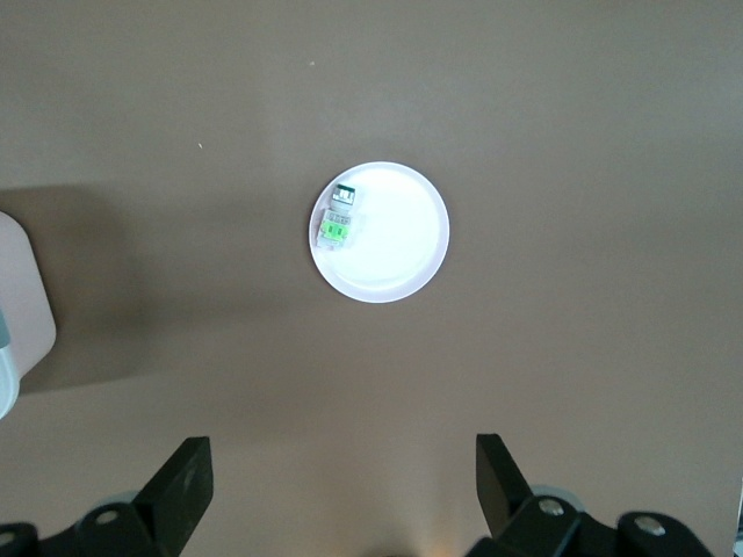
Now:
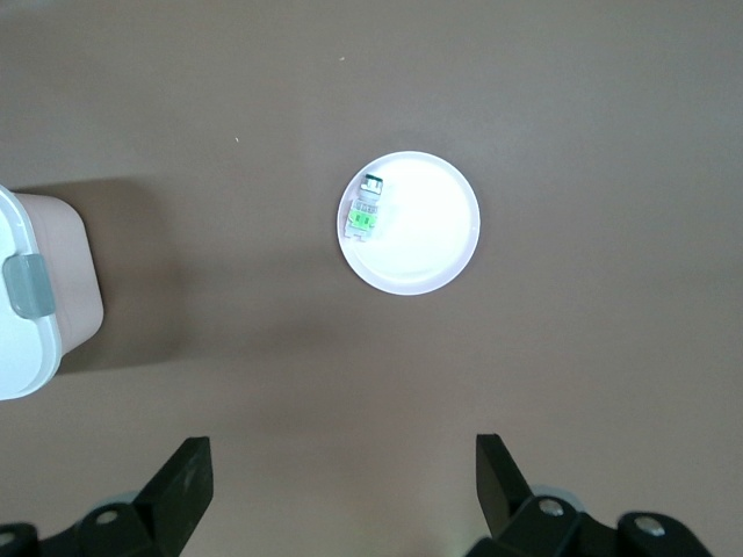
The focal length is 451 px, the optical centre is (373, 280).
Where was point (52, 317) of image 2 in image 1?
[7, 348]
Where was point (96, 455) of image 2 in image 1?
[53, 477]
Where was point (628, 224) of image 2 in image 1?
[584, 231]
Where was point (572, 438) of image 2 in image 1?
[530, 427]
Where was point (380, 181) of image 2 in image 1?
[352, 191]
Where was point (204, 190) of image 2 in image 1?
[166, 199]
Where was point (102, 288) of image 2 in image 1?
[52, 303]
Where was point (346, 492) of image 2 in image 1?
[319, 492]
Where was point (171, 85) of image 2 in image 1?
[124, 84]
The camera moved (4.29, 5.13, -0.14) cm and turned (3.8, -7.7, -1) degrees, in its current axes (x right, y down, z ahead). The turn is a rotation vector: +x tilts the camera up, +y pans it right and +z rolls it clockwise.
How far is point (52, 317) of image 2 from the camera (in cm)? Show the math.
Same point in image 1: (7, 348)
Lens distortion: small
Without the rotation = (7, 348) rotated by (-3.8, 7.7, 1) degrees = (94, 366)
Disparity in y = 366 - 317 = 49 px
Pixels from centre = 366 - 280 = 86 px
Depth = (focal length * move down - pixels from centre * move ahead) / disparity = (451 * 5.13 - 86 * (-0.14)) / 49 = (2313.63 - (-12.04)) / 49 = 2325.67 / 49 = 47.5 cm
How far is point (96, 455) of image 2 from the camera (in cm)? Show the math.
Same point in image 1: (53, 477)
Lens distortion: small
Without the rotation = (53, 477) rotated by (-3.8, 7.7, 1) degrees = (126, 491)
Disparity in y = 491 - 455 = 36 px
Pixels from centre = 491 - 280 = 211 px
Depth = (focal length * move down - pixels from centre * move ahead) / disparity = (451 * 5.13 - 211 * (-0.14)) / 36 = (2313.63 - (-29.54)) / 36 = 2343.17 / 36 = 65.1 cm
